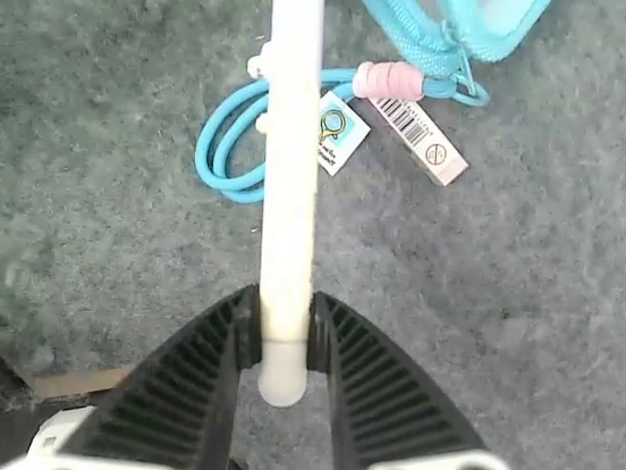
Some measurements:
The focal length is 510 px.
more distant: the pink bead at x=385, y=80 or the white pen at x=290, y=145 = pink bead
